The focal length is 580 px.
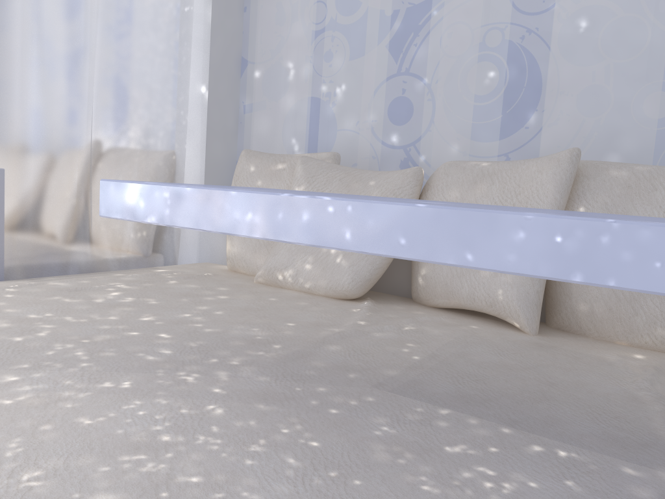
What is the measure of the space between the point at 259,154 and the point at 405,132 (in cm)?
60

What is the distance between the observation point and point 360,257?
6.00ft

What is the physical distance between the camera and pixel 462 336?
145cm

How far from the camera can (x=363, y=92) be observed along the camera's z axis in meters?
2.32

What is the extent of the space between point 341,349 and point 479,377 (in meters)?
0.31

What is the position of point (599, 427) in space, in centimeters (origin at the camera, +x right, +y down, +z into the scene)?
(44, 29, 95)

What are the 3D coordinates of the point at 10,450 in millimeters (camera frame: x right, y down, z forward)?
(-403, 251, 720)

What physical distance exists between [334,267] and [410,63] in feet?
2.92

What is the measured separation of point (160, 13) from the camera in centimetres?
237

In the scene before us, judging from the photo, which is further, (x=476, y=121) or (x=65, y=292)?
(x=476, y=121)

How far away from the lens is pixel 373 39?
2.28 metres

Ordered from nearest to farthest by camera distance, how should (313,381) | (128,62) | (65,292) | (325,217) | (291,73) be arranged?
(325,217) → (313,381) → (65,292) → (128,62) → (291,73)

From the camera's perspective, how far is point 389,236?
68 centimetres

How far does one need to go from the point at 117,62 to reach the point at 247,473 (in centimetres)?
195

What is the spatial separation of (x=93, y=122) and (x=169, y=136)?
0.35m

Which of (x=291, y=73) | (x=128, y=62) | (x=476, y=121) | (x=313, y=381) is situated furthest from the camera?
(x=291, y=73)

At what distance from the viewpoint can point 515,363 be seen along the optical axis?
126cm

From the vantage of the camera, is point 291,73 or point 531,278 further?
point 291,73

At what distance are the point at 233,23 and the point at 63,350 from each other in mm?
1912

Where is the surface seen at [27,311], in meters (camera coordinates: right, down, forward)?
(-0.77, 0.16, 1.45)

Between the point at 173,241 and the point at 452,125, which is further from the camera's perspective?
the point at 173,241

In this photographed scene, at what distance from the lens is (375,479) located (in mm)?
721

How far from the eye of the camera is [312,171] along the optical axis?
6.81 feet
